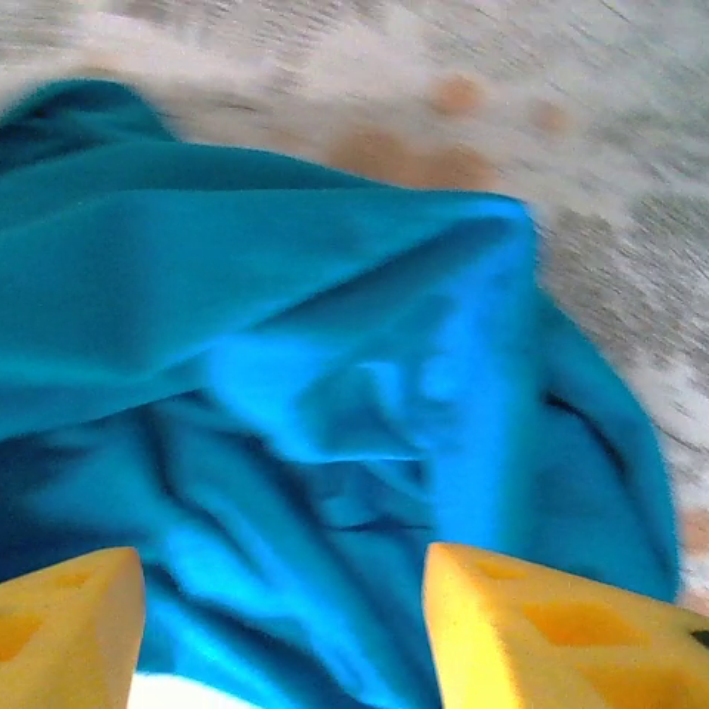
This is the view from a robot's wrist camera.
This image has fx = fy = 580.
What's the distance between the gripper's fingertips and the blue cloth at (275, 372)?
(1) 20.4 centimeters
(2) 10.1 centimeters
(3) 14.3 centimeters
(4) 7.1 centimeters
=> (2)
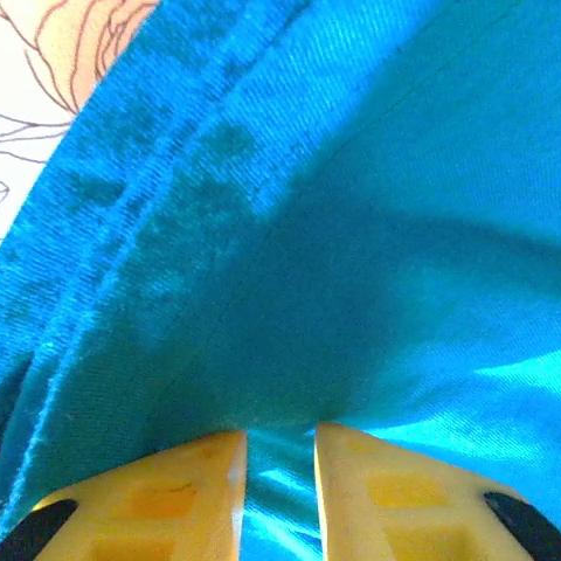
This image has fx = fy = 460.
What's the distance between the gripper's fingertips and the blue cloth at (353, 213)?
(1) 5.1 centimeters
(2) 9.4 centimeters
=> (1)
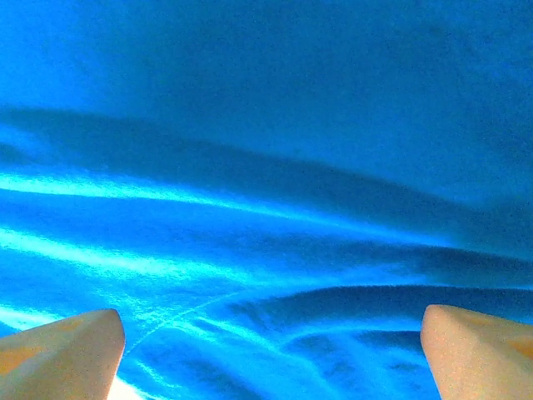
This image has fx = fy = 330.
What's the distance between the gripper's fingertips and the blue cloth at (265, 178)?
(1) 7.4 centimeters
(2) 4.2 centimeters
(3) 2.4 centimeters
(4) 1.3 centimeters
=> (2)
